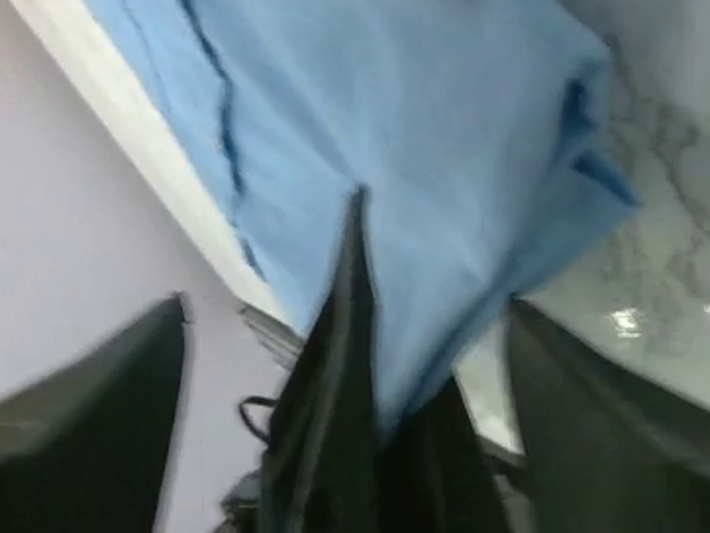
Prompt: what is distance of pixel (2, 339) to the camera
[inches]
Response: It's 30.5 inches away.

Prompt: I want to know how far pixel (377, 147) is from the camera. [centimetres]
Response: Its depth is about 16.8 centimetres.

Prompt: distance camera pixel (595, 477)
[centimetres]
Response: 11.6 centimetres from the camera.

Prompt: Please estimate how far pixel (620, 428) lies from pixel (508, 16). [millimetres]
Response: approx 64 millimetres

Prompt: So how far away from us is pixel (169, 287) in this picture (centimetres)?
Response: I'd say 84.1 centimetres.

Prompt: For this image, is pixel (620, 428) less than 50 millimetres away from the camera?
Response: No

